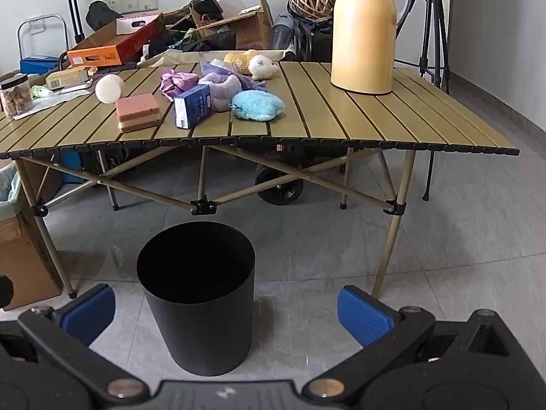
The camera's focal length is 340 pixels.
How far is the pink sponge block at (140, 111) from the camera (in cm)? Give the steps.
Physical size ≈ 7.2 cm
Edge pixels: (116, 116), (159, 109)
Size in pixels = sqrt((159 - 116)^2 + (116 - 109)^2) = 44 px
Distance = focal length * physical size / size in pixels = 340 * 7.2 / 44 = 55.6 cm
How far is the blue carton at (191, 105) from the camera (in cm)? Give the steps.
Physical size ≈ 6.1 cm
Edge pixels: (191, 89), (193, 126)
Size in pixels = sqrt((193 - 191)^2 + (126 - 89)^2) = 37 px
Distance = focal length * physical size / size in pixels = 340 * 6.1 / 37 = 56.1 cm
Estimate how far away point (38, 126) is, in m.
0.639
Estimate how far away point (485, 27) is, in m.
1.838
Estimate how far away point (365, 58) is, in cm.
62.4
